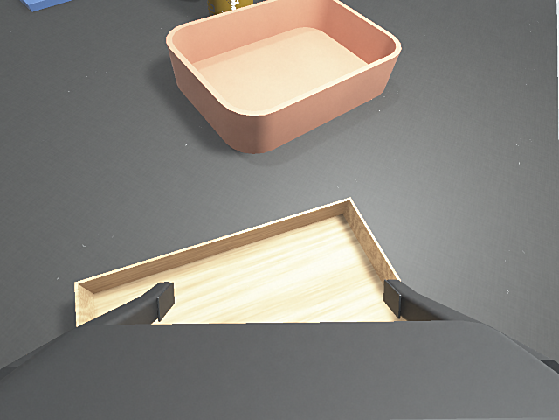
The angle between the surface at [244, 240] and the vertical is 1 deg.
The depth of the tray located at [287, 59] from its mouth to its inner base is 46 millimeters.
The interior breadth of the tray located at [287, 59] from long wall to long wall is 169 millimeters.
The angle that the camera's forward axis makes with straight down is 32 deg.
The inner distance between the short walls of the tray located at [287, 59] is 234 millimeters.
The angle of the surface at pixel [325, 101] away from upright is 0 deg.
